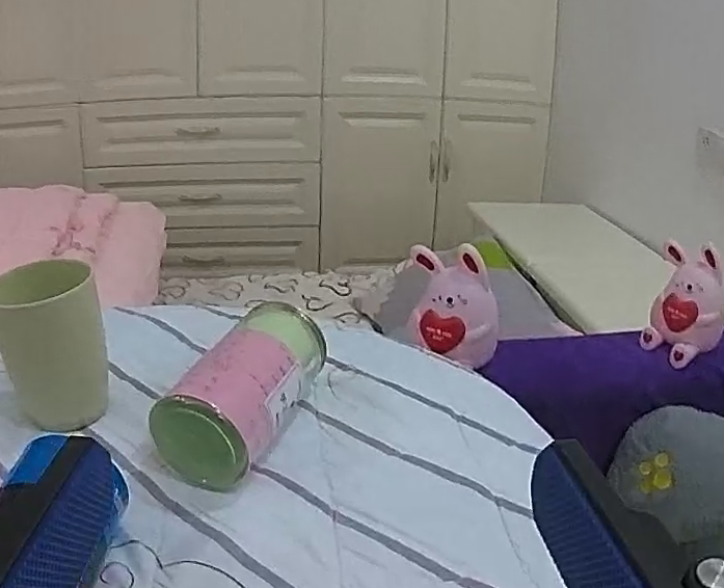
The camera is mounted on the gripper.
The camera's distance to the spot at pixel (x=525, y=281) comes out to 1.38m.
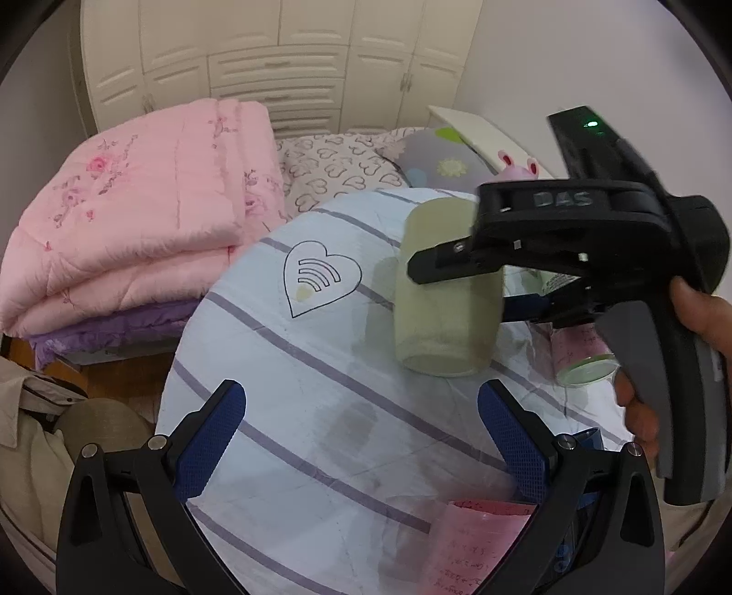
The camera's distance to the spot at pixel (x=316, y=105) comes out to 1.37m.
